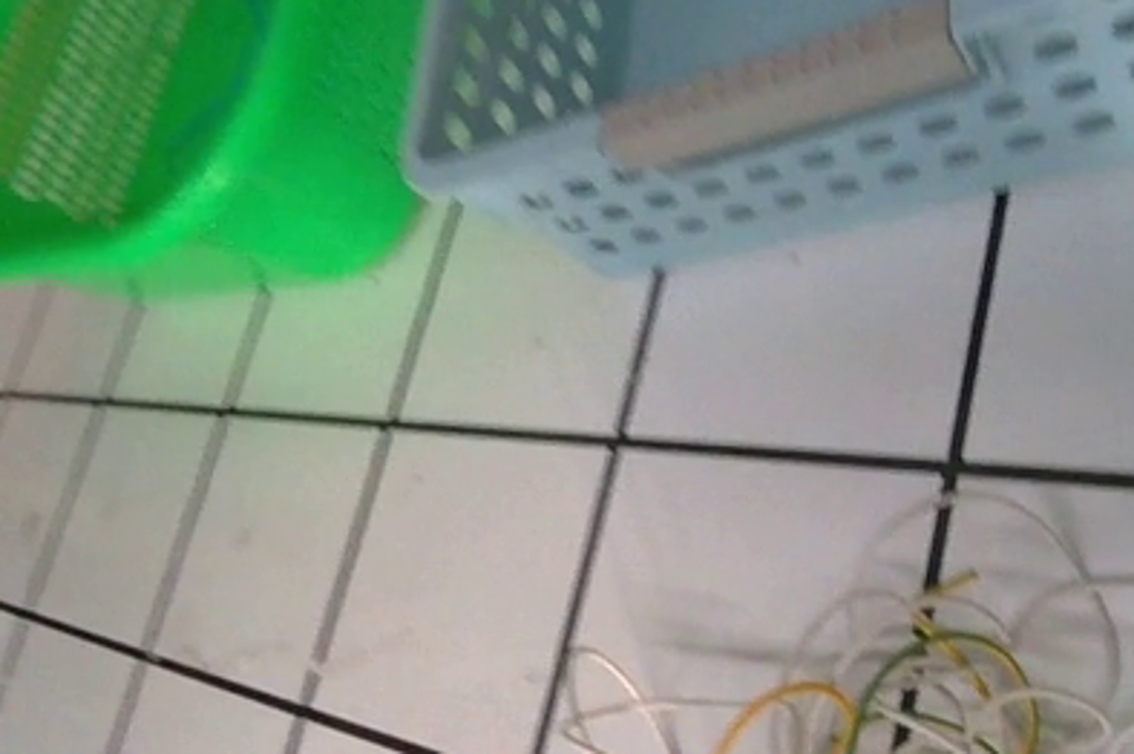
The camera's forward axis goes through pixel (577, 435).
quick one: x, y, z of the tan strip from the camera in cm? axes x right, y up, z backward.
(4.1, 6.9, -22.9)
